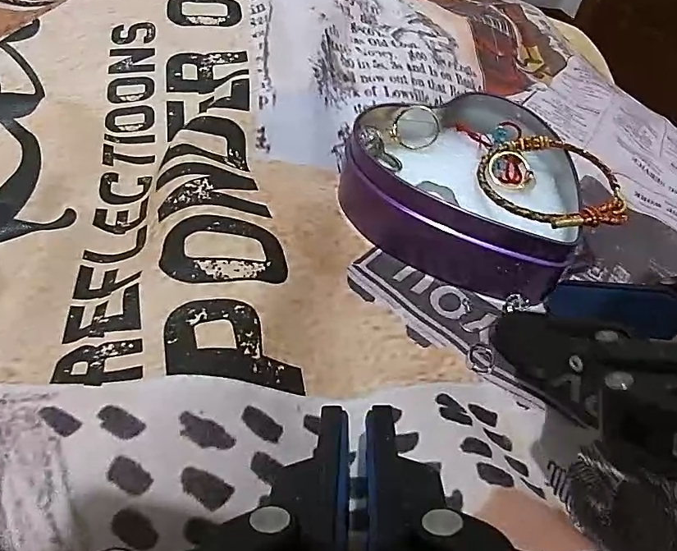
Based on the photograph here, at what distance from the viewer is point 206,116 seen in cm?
19.6

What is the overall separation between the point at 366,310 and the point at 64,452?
0.11m

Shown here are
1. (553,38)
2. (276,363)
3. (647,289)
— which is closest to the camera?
(276,363)

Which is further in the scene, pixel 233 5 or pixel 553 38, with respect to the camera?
pixel 553 38

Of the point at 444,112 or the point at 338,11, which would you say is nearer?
the point at 444,112

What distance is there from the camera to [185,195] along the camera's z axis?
0.16m

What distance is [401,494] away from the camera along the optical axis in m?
0.09

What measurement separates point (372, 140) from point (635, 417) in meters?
0.15

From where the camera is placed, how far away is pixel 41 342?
0.12 m

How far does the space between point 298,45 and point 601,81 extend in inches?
9.39

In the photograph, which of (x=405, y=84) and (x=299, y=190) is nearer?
(x=299, y=190)

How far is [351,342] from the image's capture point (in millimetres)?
160

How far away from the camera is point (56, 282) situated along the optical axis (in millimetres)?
136

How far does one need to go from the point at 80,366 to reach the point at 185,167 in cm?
8.6

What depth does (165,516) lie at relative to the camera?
0.298ft

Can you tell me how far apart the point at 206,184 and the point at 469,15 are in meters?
0.28

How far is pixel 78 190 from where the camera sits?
17.0cm

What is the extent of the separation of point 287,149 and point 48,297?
0.387 ft

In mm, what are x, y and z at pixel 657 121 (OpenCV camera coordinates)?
(239, -120, 314)

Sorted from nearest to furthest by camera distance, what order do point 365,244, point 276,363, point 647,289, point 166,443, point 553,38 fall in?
point 166,443
point 276,363
point 647,289
point 365,244
point 553,38

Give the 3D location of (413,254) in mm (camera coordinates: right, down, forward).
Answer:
(29, -8, 191)

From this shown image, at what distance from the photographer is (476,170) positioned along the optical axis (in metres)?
0.21

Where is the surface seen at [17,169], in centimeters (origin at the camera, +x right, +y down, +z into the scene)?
(-12.5, -4.2, 16.5)
